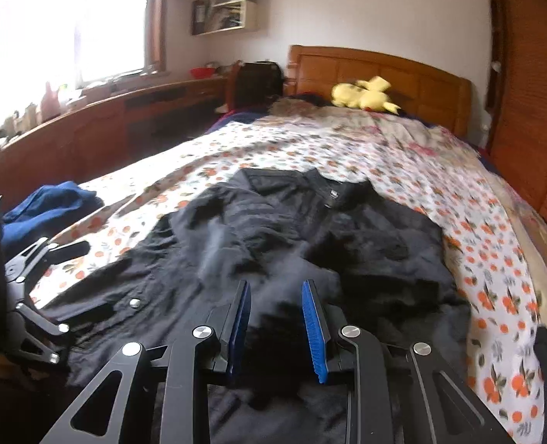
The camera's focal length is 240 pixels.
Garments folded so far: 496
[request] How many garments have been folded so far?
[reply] So far, 496 garments have been folded.
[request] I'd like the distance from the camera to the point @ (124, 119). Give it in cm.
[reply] 105.7 centimeters
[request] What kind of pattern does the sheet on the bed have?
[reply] It has a scattered orange and grey print on a white background.
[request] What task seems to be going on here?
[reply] Handling or folding a dark garment
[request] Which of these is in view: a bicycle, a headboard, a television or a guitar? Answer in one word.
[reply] Headboard
